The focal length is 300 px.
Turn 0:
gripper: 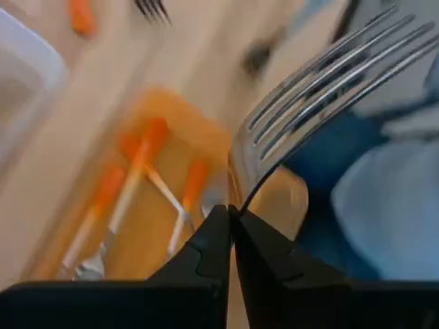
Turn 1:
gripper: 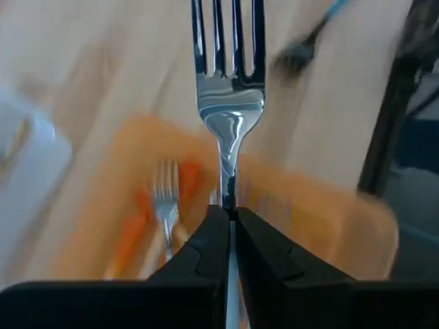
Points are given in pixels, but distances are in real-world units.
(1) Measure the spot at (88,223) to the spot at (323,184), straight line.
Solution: 19.8 centimetres
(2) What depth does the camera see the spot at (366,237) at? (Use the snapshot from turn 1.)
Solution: 23.7 centimetres
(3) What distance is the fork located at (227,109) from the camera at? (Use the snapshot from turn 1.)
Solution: 10.1 centimetres
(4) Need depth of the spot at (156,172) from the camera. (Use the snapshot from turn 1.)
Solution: 25.1 centimetres
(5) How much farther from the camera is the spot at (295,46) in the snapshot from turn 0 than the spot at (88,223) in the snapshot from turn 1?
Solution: 11.9 centimetres
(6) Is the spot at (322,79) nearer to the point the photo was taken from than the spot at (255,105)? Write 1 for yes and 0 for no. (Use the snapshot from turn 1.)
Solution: 0
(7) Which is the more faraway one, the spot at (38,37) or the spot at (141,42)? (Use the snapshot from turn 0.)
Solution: The spot at (141,42)
